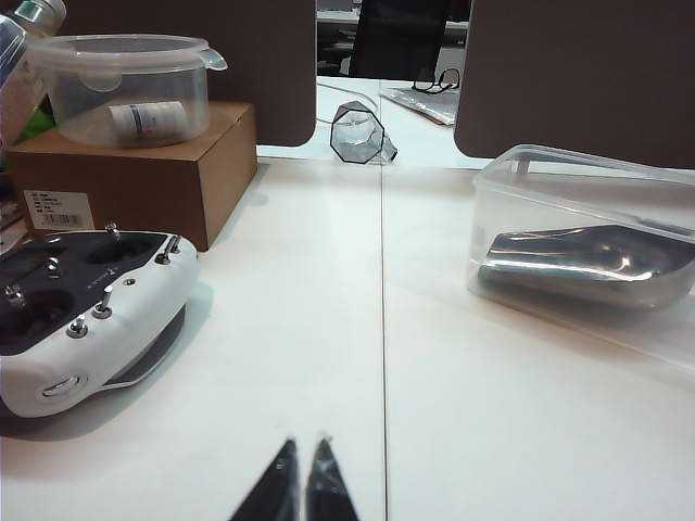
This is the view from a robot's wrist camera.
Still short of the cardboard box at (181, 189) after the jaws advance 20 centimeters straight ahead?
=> Yep.
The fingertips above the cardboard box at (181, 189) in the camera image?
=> Nope.
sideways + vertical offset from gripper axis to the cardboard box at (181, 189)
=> Left 15.4 centimeters; down 8.2 centimeters.
